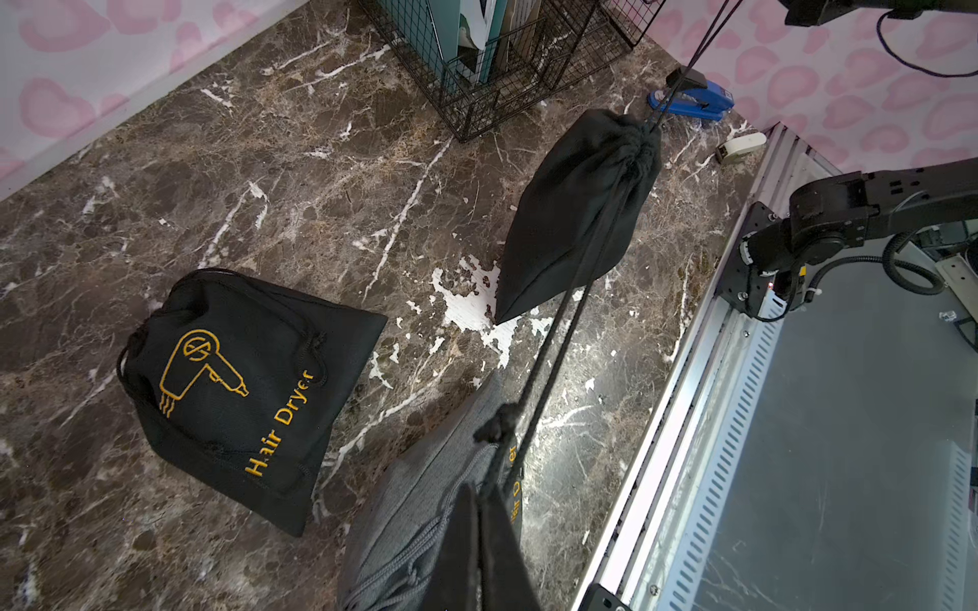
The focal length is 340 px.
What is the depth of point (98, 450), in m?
0.311
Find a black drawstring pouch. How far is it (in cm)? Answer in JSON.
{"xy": [242, 363], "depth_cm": 28.5}
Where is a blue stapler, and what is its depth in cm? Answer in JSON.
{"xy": [701, 100], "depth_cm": 59.1}
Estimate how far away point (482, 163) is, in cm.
48.3
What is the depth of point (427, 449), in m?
0.307
